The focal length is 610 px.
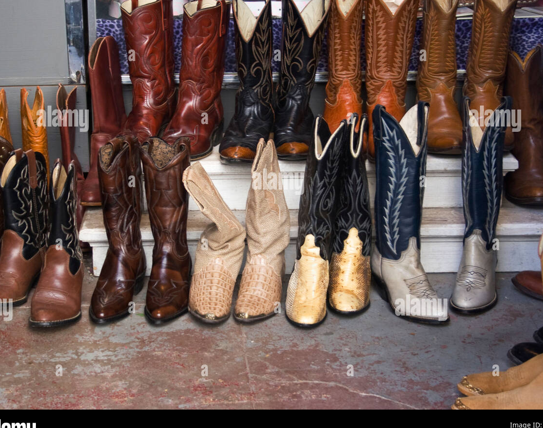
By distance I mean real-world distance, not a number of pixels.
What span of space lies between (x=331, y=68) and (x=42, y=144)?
1.38 meters

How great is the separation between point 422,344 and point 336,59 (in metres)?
1.36

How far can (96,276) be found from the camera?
8.65 ft

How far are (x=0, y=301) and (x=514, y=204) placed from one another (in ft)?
7.32

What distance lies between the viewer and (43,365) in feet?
6.50

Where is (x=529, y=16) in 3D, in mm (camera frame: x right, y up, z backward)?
(1289, 988, -3014)

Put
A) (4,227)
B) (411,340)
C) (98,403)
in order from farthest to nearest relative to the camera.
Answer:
(4,227) > (411,340) > (98,403)

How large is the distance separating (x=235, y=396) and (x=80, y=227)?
4.02 feet

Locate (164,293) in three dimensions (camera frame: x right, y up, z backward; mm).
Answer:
(-396, -295, -2273)

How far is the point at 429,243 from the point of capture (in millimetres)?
2604

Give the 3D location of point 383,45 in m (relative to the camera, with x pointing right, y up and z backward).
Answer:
(0.50, 0.75, -2.69)

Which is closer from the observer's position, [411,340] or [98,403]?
[98,403]

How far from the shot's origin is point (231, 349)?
2.08m

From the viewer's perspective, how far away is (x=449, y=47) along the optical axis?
2.74 meters

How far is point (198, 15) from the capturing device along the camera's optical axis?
102 inches

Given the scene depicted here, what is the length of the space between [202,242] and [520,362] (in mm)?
1202

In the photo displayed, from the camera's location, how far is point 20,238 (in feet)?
7.90

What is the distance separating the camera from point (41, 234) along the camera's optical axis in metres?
2.54

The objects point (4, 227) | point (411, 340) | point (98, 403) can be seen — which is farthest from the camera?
point (4, 227)

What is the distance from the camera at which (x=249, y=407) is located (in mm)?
1783

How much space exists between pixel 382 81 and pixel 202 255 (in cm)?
116

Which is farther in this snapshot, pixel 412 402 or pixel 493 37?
pixel 493 37

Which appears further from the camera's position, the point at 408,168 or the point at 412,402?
the point at 408,168
